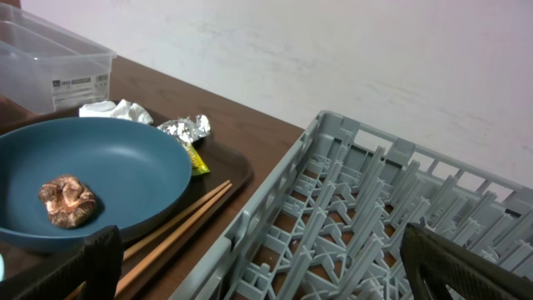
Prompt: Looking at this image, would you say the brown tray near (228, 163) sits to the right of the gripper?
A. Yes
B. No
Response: B

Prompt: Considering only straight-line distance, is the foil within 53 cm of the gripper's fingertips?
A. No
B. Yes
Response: B

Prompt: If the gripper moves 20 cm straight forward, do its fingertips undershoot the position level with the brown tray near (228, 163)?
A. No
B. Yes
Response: B

